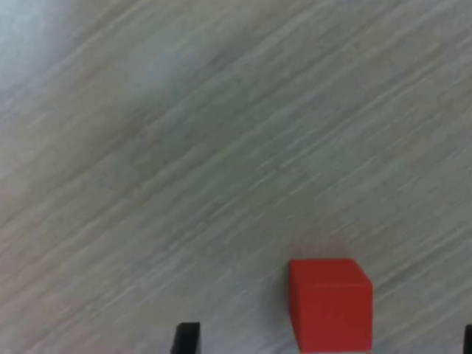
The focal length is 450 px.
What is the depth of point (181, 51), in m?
0.17
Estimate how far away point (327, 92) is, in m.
0.17
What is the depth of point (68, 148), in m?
0.17
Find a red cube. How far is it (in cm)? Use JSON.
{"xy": [330, 304], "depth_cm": 15.6}
